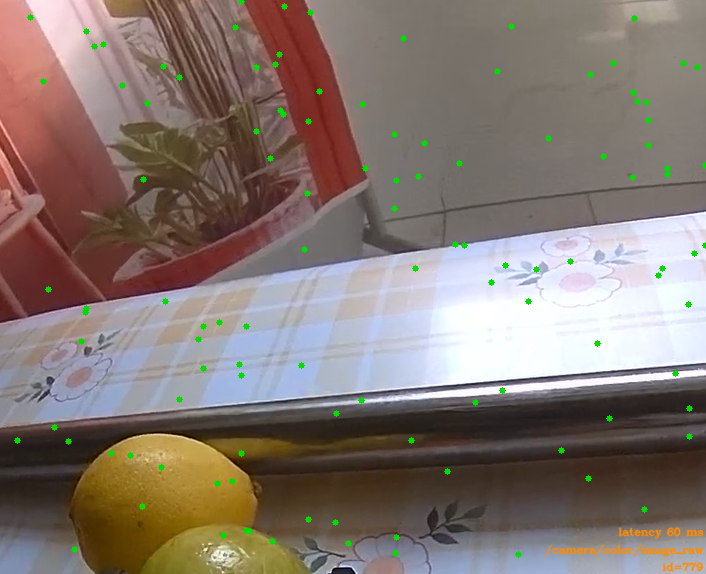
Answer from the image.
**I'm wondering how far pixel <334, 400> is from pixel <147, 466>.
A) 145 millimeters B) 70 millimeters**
B

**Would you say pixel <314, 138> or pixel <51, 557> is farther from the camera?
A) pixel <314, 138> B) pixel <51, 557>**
A

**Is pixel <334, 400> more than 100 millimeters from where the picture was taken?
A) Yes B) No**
A

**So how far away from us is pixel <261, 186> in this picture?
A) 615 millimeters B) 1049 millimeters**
B

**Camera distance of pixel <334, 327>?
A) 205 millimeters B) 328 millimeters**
B

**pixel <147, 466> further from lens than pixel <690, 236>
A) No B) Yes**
A

